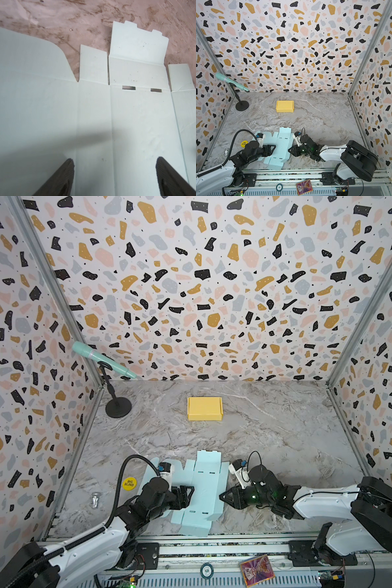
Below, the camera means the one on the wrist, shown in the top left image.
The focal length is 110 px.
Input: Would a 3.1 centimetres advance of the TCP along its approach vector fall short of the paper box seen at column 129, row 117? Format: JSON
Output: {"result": true}
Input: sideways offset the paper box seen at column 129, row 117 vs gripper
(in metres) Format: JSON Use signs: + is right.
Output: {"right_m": 0.021}
